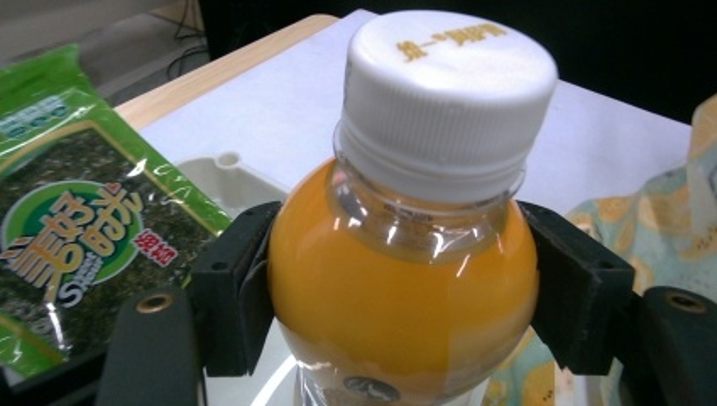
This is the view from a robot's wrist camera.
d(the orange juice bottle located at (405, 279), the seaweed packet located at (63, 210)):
7.0 inches
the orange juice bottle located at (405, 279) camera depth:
2.5 inches
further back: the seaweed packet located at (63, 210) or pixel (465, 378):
the seaweed packet located at (63, 210)
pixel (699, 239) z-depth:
6.7 inches
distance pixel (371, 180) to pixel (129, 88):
67.9 inches
